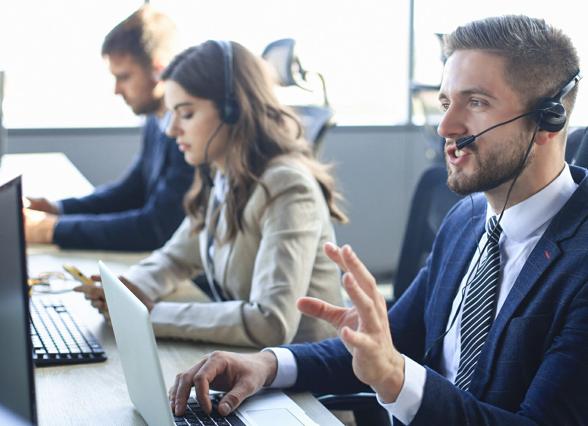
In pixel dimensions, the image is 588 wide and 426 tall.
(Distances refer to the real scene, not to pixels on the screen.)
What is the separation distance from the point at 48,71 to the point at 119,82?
1.31m

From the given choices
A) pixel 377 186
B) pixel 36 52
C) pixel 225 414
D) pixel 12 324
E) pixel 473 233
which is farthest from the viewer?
pixel 377 186

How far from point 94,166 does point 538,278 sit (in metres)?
2.95

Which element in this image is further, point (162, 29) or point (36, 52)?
point (36, 52)

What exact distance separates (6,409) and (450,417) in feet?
1.68

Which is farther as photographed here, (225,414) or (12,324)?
(225,414)

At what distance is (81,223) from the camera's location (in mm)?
1936

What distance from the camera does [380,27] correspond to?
3.87m

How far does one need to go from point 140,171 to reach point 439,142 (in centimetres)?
140

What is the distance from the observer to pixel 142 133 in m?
3.24

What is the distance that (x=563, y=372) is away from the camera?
2.41 ft

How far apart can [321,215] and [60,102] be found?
8.17 ft

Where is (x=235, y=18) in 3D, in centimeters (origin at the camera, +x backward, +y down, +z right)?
(-350, -116, -35)

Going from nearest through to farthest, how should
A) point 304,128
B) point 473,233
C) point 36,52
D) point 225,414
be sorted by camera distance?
point 225,414 < point 473,233 < point 304,128 < point 36,52

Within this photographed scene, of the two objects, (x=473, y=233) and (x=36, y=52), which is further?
(x=36, y=52)

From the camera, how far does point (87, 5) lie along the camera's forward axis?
10.6 ft

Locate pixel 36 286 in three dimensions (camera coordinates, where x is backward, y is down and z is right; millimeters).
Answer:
(-1474, 185, -648)

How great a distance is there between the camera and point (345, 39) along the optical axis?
3801mm

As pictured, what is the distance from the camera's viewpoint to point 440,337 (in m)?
0.98

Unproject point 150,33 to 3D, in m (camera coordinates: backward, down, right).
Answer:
(-2.15, -0.66, -0.53)

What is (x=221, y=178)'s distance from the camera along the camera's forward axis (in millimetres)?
1575

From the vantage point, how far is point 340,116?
386cm

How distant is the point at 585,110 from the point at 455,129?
193 centimetres
